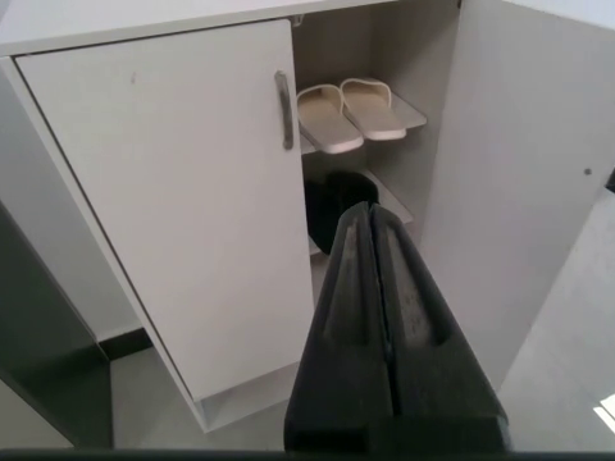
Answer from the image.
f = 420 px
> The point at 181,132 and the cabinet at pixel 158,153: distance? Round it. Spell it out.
Four centimetres
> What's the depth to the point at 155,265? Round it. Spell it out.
Fifty-nine centimetres
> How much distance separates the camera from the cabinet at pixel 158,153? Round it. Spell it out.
Forty-nine centimetres
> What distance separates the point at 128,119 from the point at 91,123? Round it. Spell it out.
Four centimetres
